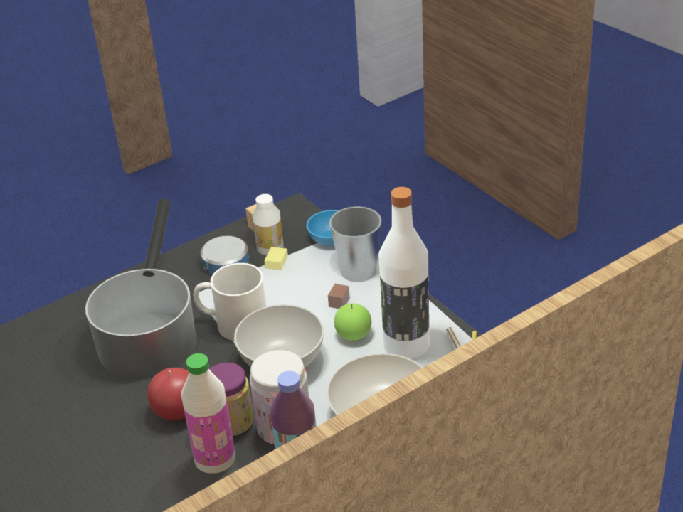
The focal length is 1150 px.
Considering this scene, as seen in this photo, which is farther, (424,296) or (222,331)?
(222,331)

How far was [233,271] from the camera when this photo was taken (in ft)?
6.348

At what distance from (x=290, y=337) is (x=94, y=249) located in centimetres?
185.7

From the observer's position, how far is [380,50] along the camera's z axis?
408.9cm

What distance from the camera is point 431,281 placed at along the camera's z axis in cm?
339.1

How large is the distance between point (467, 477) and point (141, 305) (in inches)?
32.40

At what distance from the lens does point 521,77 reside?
3.344 m

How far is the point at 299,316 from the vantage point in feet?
6.221

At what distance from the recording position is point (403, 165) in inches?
153.39

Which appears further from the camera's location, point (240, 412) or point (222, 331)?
point (222, 331)

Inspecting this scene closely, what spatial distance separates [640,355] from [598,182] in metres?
2.373

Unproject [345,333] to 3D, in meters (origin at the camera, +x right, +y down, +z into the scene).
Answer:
(0.006, 0.126, 1.877)

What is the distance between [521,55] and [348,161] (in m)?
0.840

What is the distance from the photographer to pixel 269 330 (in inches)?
75.02

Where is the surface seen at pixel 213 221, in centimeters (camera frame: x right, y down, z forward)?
(-41.1, -11.1, 370.2)

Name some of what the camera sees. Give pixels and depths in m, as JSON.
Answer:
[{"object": "block", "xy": [276, 258], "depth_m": 2.065}]

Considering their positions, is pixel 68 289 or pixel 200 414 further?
pixel 68 289

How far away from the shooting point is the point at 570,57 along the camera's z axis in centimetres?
313.3
